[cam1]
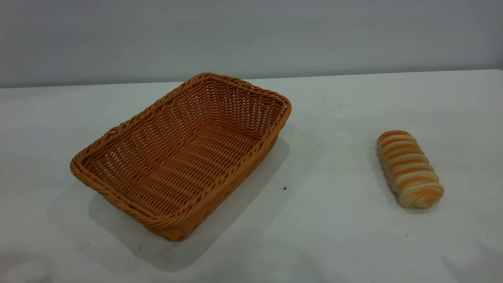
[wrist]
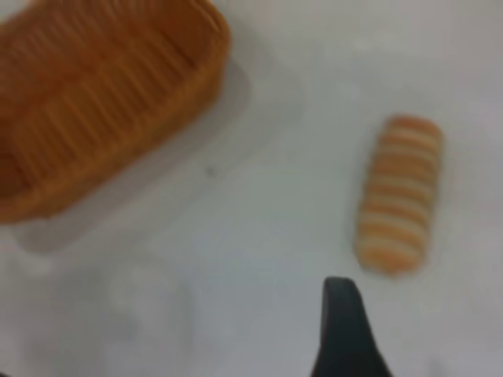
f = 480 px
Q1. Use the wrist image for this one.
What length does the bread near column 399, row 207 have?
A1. 14.1 centimeters

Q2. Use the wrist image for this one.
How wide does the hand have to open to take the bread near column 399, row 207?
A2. 5.9 centimeters

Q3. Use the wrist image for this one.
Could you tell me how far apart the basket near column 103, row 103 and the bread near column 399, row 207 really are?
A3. 32.6 centimeters

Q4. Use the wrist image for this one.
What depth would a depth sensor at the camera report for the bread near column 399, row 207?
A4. 39.5 centimeters

